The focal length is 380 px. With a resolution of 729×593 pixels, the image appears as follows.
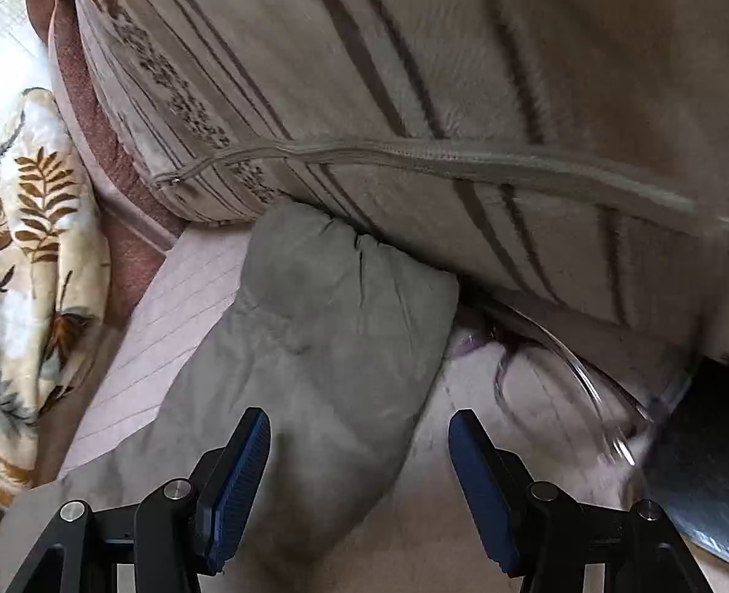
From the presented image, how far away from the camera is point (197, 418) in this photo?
0.182 m

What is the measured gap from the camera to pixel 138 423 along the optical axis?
25.4 centimetres

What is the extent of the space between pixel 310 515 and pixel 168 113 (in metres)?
0.254

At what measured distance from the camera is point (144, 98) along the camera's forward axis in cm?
22.0

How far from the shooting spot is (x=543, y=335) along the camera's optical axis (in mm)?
123

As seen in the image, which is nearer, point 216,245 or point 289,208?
point 289,208

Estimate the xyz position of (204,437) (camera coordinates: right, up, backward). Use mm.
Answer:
(-82, -72, -173)

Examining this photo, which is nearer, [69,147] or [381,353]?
[381,353]

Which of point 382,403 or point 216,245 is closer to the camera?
point 382,403

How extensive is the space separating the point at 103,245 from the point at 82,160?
4.45 inches

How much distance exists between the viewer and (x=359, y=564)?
117mm

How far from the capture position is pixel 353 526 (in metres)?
0.127

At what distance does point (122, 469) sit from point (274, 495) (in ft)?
0.432

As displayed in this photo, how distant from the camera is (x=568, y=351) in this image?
0.114m

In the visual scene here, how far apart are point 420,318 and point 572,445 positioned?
72 millimetres

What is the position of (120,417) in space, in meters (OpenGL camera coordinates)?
(-0.220, -0.107, -0.278)

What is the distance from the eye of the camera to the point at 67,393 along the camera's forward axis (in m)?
0.337
